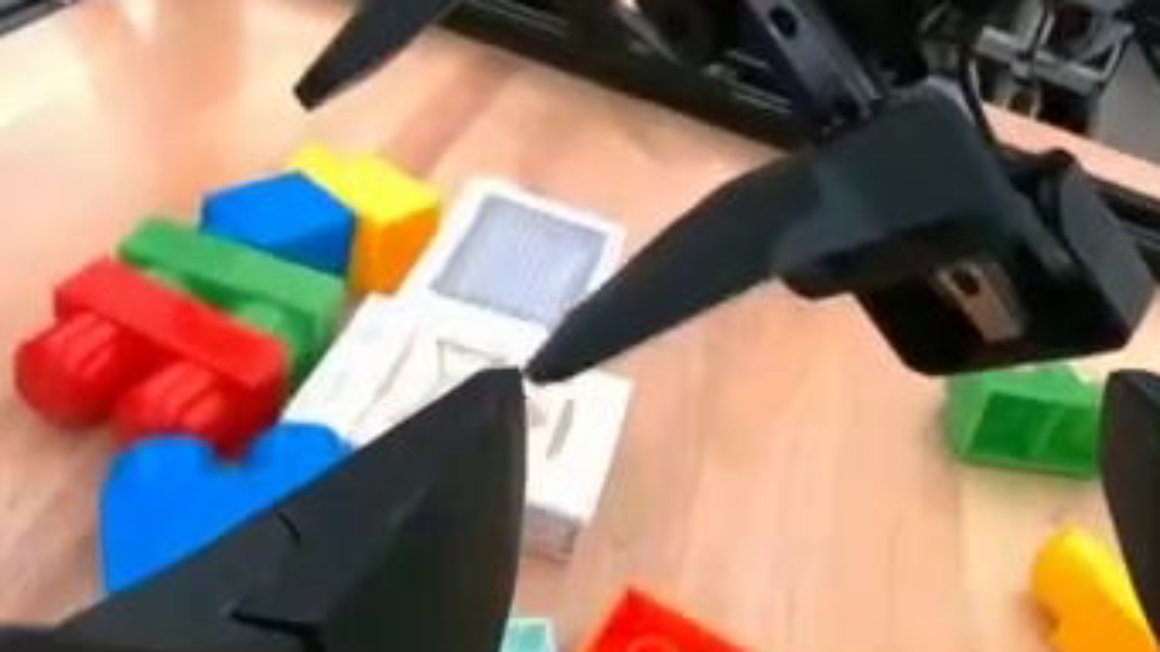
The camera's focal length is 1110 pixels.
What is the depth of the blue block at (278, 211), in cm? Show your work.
Actual size ~ 4.5 cm
Opposite edges: (217, 191), (350, 236)
Size in pixels = sqrt((350 - 217)**2 + (236 - 191)**2) = 140 px
Distance = focal length * actual size / size in pixels = 1110 * 4.5 / 140 = 35.7 cm
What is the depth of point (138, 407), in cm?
28.8
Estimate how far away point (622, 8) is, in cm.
58.8
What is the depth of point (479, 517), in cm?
8.9
